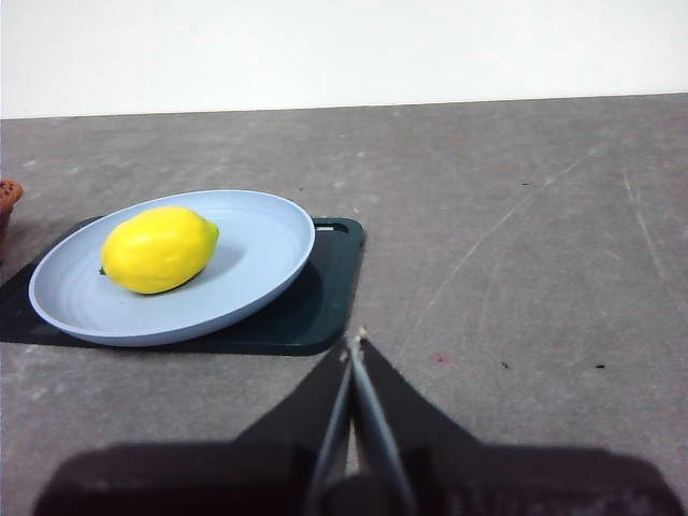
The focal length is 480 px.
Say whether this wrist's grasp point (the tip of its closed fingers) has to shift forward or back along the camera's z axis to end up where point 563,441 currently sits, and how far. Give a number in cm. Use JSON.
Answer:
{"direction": "forward", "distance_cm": 11.6}

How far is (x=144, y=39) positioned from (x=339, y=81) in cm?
29.5

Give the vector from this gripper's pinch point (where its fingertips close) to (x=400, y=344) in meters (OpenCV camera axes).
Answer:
(0.029, 0.026, 0.180)

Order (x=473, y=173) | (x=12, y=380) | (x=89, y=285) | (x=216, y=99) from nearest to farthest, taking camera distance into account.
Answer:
1. (x=12, y=380)
2. (x=89, y=285)
3. (x=473, y=173)
4. (x=216, y=99)

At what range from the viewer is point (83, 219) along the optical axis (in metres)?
0.480

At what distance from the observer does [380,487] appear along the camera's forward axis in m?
0.092

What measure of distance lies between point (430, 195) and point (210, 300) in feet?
0.781

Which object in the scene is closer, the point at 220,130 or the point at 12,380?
the point at 12,380

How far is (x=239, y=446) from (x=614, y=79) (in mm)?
780

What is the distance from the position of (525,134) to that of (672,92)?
0.275 m

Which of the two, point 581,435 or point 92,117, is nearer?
point 581,435

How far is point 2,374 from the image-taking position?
305 millimetres

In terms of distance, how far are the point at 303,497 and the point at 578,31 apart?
746mm

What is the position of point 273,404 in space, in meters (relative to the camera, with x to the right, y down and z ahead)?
(-0.044, 0.083, 0.271)

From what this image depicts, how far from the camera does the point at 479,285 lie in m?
0.347

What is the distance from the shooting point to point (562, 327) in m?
0.306

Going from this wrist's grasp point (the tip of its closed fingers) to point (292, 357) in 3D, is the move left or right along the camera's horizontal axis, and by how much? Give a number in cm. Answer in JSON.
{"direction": "left", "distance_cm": 3.8}

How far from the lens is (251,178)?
0.536 meters

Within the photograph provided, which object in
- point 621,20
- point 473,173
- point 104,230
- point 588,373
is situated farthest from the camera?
point 621,20

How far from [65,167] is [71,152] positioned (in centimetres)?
5.5

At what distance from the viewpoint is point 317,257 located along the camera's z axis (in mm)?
386

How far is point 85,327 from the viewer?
31.9cm

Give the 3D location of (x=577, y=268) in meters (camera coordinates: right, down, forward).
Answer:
(0.165, 0.009, 0.356)

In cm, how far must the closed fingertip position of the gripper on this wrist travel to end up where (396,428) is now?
4.0

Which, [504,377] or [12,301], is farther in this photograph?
[12,301]

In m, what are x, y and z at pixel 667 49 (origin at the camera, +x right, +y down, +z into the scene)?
(0.425, -0.280, 0.656)

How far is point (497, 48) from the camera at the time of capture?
68.0 centimetres
